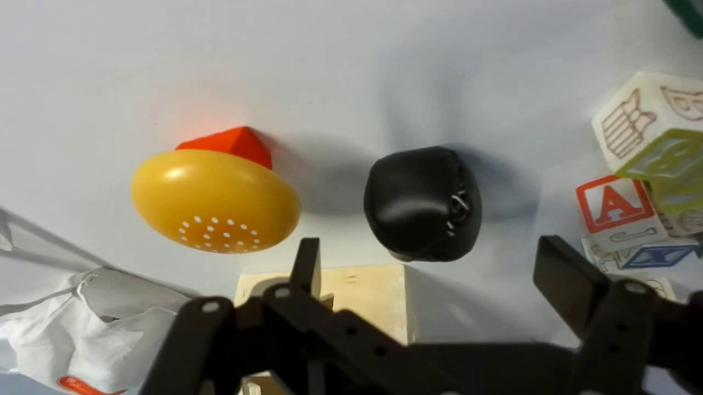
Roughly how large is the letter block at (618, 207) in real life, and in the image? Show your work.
Real size ~ 3.9 cm
Opposite edges: (608, 176), (632, 246)
Apparent size = sqrt((632 - 608)**2 + (246 - 176)**2) = 74 px
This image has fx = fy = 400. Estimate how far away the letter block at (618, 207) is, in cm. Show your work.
Depth = focal length * real size / apparent size = 400 * 3.9 / 74 = 21.1 cm
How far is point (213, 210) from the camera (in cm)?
16.1
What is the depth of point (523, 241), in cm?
28.1
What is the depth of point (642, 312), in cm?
9.7
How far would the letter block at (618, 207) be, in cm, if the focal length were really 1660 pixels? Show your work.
Depth = focal length * real size / apparent size = 1660 * 3.9 / 74 = 87.5 cm
